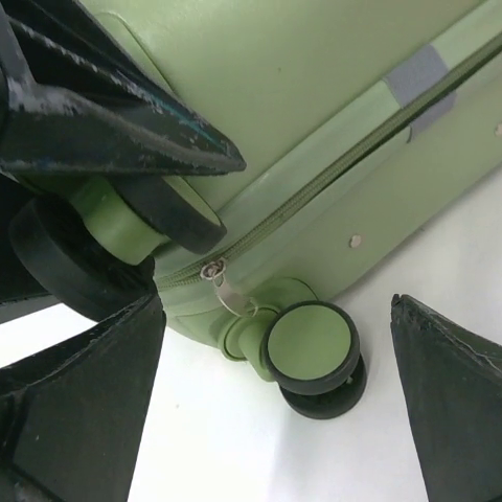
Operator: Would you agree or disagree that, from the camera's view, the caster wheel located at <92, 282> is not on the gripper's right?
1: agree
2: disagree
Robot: 1: agree
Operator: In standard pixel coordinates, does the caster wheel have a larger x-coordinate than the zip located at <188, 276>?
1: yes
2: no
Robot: 2: no
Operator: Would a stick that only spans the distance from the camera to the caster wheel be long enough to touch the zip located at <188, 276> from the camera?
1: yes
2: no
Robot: 2: no
